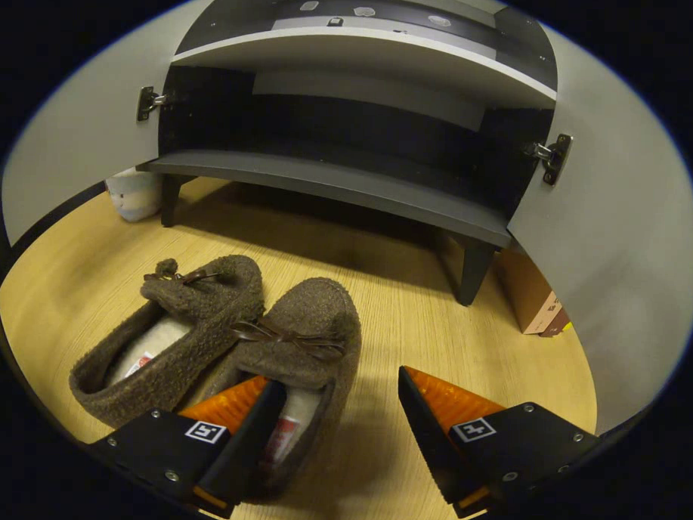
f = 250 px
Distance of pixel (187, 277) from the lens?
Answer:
About 14.5 cm
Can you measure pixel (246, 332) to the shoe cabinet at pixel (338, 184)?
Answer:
About 17.1 cm
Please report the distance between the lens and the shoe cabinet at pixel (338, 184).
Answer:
About 22.3 cm
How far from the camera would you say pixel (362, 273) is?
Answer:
About 30.6 cm
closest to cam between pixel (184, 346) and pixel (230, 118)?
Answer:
Pixel (184, 346)
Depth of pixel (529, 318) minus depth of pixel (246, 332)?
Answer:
About 11.8 cm
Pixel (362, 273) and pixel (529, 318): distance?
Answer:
About 24.7 cm
